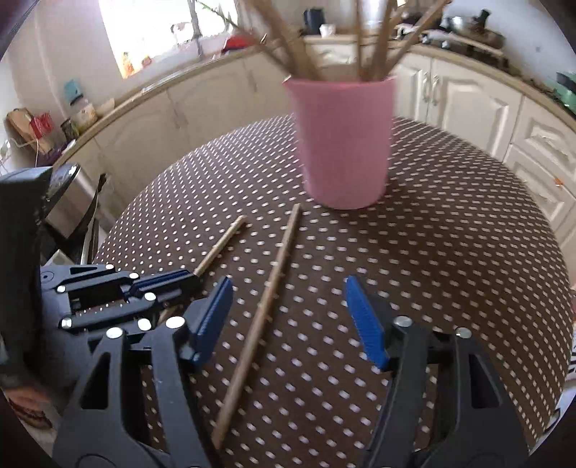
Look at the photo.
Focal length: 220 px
Q: Which has the larger depth value, the spot at pixel (217,259) or the spot at pixel (349,147)?
A: The spot at pixel (217,259).
Q: For this image, is the camera closer to the spot at pixel (291,216) or not, when compared with the pink cup located at (345,144)? Return a boolean.
A: False
Q: If I'm looking through this camera, how far away is the spot at pixel (277,325)?
A: 134 mm.
